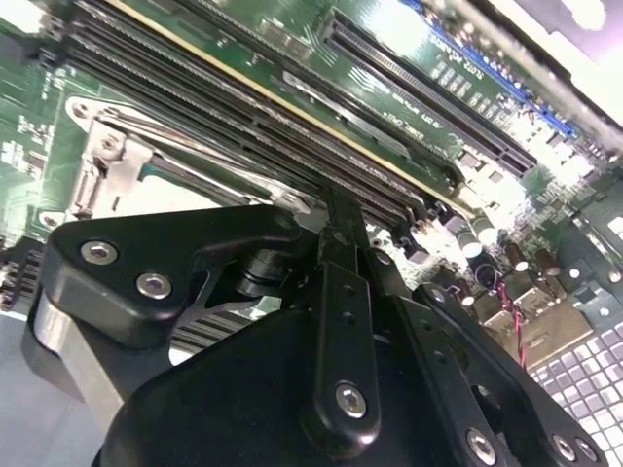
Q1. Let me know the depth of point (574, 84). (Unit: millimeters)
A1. 62 mm

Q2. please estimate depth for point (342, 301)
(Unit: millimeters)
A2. 86 mm

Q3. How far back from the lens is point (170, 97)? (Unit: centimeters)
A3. 13.0 cm

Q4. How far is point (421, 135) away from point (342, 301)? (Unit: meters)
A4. 0.084 m

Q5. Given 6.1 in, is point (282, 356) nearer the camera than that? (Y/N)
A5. Y

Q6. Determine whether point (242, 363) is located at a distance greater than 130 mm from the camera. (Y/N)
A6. N

